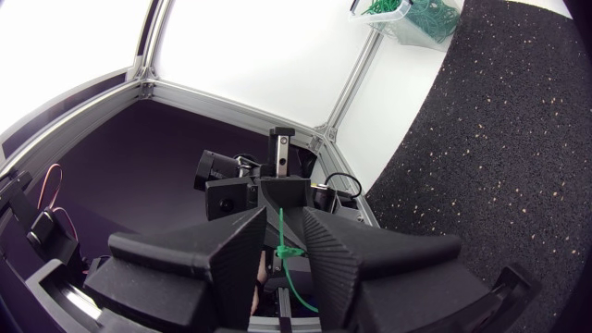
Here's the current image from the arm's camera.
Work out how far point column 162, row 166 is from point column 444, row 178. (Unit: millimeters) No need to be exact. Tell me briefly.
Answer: ~2021 mm
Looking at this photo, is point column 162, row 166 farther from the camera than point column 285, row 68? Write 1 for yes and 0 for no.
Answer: 1
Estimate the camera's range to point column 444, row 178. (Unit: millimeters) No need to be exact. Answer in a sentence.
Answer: It's 295 mm away.
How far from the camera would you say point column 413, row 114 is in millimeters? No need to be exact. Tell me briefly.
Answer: About 421 mm.
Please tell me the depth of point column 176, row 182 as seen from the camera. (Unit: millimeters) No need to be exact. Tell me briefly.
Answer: Roughly 1652 mm from the viewpoint.
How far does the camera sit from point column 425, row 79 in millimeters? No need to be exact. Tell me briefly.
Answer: Roughly 398 mm.
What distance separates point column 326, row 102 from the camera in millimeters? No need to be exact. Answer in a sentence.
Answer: The camera is 775 mm from point column 326, row 102.
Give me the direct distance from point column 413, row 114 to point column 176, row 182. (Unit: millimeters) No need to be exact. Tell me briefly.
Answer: approx 1798 mm
